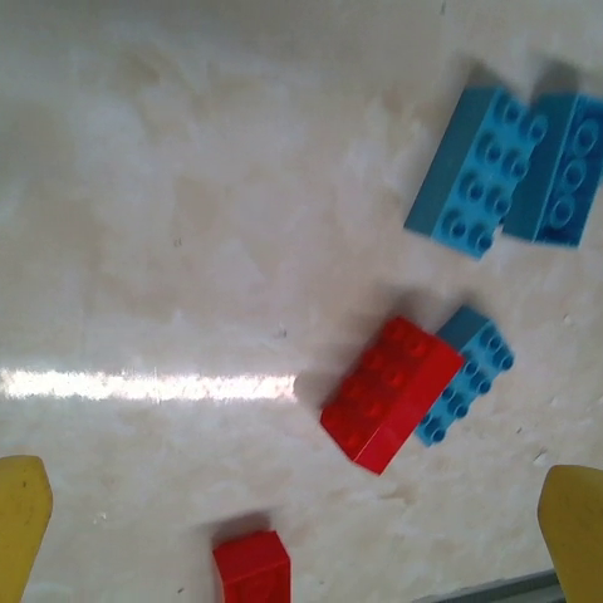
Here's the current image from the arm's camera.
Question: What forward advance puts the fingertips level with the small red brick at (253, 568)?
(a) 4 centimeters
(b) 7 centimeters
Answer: (b) 7 centimeters

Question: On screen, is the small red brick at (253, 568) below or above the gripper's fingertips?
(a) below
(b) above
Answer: (a) below

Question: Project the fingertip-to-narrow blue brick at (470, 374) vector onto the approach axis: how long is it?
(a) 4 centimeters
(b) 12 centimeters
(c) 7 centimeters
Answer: (b) 12 centimeters

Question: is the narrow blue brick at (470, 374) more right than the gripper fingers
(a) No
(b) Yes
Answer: (b) Yes

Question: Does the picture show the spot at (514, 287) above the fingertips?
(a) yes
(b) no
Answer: (a) yes

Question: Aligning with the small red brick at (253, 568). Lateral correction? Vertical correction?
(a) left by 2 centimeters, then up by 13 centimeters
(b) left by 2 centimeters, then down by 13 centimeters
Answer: (b) left by 2 centimeters, then down by 13 centimeters

